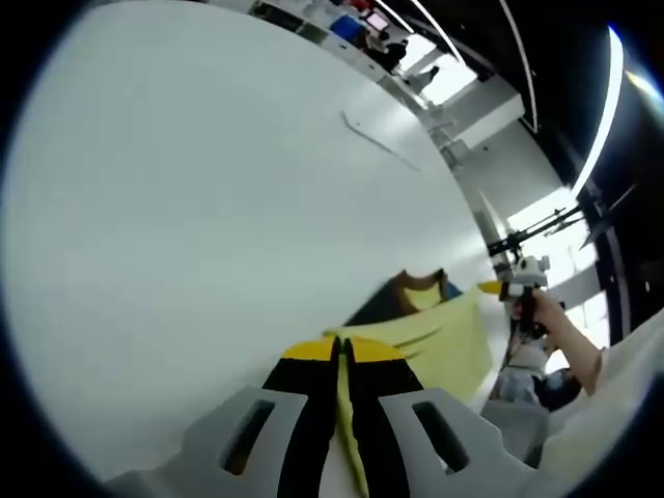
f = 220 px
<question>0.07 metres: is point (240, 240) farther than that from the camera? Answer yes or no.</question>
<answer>yes</answer>
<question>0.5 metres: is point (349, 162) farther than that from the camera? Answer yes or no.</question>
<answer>no</answer>
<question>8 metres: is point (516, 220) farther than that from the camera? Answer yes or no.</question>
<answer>no</answer>
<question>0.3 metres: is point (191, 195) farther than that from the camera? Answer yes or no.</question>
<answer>no</answer>
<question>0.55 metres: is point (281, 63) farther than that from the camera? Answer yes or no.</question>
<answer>no</answer>
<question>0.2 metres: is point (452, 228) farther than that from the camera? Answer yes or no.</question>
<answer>yes</answer>
